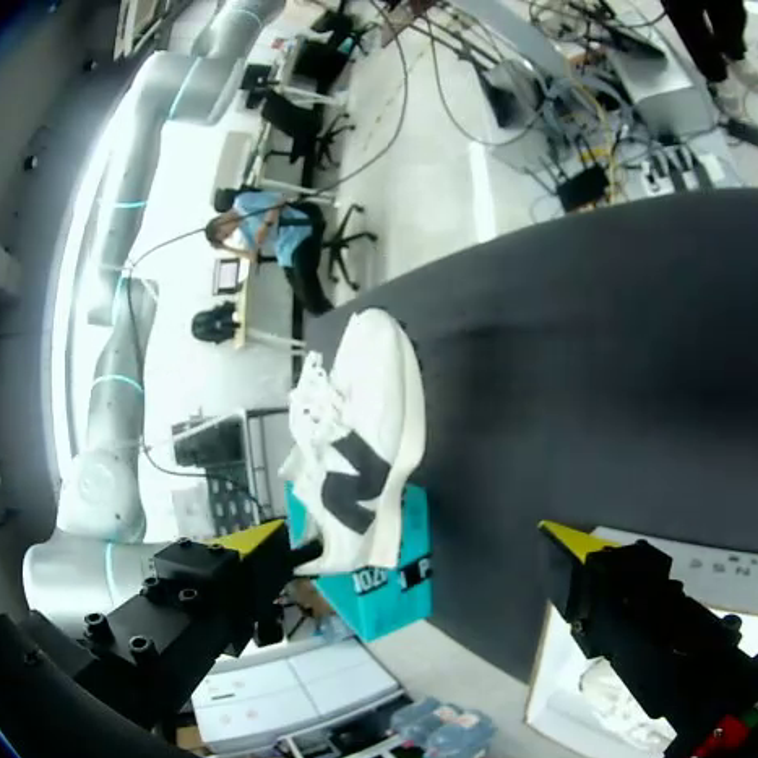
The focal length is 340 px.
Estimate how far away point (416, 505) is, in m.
0.582
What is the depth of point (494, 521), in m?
0.473
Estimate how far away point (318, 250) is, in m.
2.053
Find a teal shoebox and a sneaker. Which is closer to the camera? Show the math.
Teal shoebox: pixel (379, 601), depth ≈ 53.1 cm
Sneaker: pixel (354, 417), depth ≈ 30.0 cm
Compare the depths: 30.0 < 53.1
Answer: sneaker
